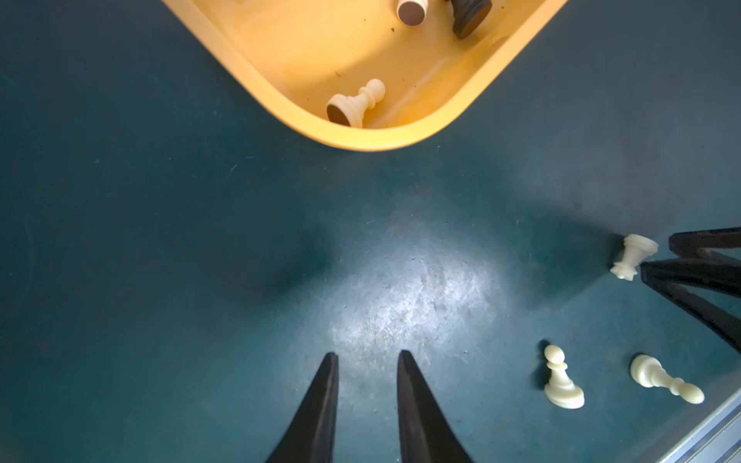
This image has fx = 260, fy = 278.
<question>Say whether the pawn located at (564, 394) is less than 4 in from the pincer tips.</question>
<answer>No.</answer>
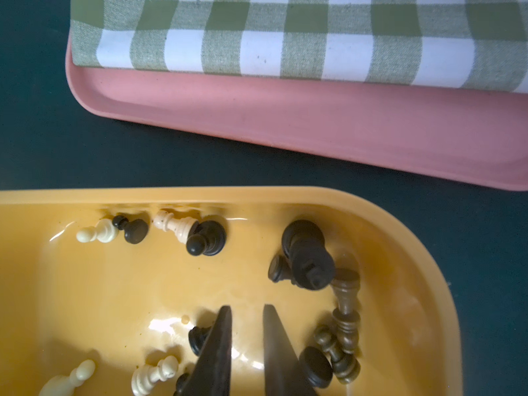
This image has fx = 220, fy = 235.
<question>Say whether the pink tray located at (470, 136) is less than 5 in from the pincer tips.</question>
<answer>No.</answer>
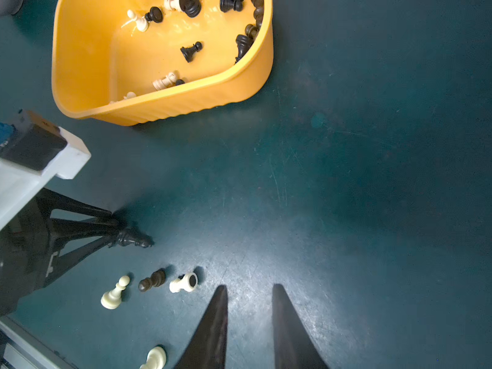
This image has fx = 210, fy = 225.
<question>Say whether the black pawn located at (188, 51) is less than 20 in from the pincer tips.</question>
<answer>Yes.</answer>
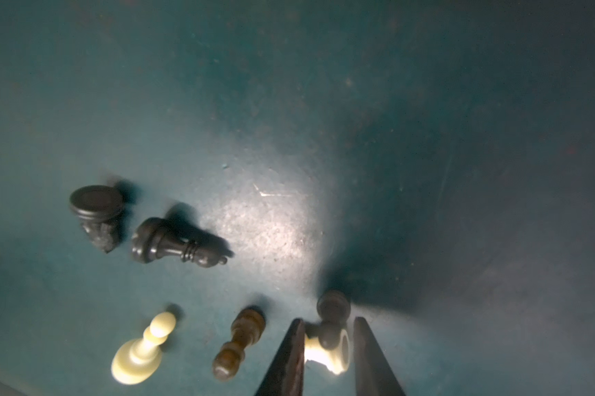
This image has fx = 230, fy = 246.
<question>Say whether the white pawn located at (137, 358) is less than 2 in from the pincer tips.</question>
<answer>No.</answer>
